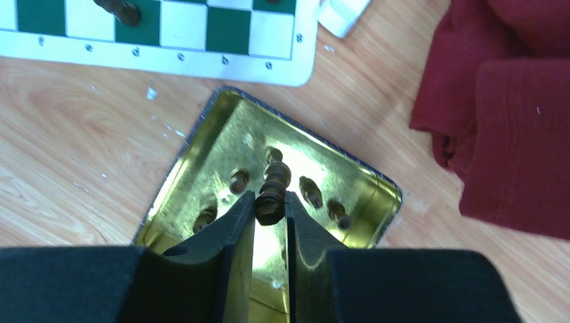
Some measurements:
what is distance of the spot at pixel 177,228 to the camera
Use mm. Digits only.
271
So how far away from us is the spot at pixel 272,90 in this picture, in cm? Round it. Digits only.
26
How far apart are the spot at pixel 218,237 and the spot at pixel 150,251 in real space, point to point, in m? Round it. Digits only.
0.05
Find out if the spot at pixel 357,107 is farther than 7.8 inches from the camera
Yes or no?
Yes
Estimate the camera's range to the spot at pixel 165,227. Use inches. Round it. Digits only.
11
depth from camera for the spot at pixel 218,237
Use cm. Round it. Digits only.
8
